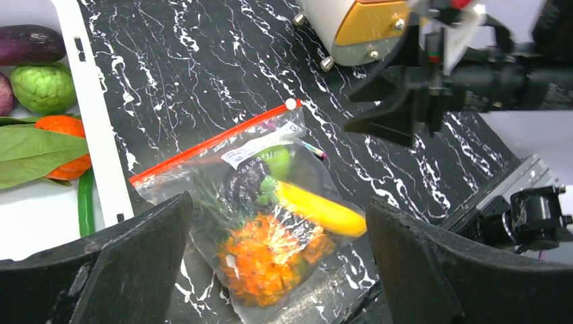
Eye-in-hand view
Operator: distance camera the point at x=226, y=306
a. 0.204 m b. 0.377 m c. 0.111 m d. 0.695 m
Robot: b
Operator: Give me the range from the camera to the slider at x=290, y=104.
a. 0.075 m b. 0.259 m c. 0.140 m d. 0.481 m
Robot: d
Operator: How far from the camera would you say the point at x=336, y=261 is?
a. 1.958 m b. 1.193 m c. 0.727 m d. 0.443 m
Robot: d
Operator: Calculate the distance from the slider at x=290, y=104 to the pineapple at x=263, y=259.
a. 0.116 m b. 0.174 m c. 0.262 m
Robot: c
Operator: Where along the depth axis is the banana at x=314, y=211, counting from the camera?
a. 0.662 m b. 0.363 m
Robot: b
